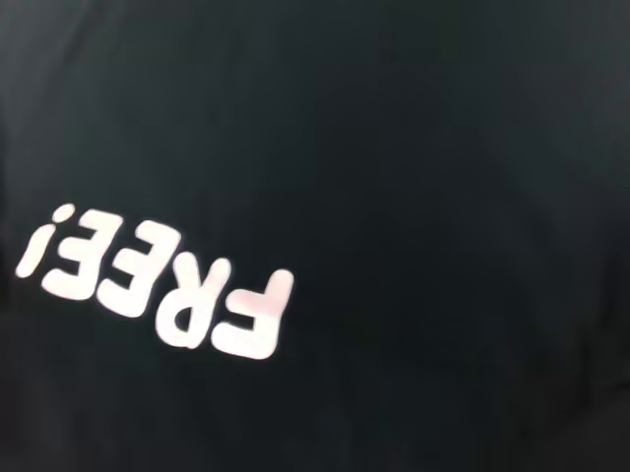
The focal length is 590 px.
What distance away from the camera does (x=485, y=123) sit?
29.9cm

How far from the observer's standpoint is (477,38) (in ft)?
1.05

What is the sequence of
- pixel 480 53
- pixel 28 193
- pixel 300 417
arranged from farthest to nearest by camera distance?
pixel 28 193 > pixel 480 53 > pixel 300 417

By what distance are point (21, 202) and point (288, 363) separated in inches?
8.61

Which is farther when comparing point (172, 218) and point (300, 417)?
point (172, 218)

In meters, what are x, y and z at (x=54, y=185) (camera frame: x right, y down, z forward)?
(-0.168, -0.033, 0.379)

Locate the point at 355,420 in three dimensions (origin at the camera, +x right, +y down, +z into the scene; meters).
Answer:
(0.015, 0.079, 0.260)

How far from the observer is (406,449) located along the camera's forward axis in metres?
0.25

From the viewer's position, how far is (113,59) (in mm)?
411

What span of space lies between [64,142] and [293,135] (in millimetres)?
163

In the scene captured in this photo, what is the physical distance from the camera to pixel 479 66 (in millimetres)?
314

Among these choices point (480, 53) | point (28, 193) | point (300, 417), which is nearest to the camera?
point (300, 417)

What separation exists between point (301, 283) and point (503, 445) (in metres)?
0.12

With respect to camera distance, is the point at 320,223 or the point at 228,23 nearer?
the point at 320,223

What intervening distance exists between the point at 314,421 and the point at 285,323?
0.159 ft

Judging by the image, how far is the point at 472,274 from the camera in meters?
0.27

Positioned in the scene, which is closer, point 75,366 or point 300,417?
point 300,417

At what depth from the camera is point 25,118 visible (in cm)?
41.5

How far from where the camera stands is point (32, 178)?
1.271 feet

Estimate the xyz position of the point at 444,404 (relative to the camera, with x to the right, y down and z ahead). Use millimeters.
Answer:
(52, 70, 251)

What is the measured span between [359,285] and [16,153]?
0.866 ft

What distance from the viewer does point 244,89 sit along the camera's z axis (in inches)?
14.21

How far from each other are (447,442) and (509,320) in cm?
5.7
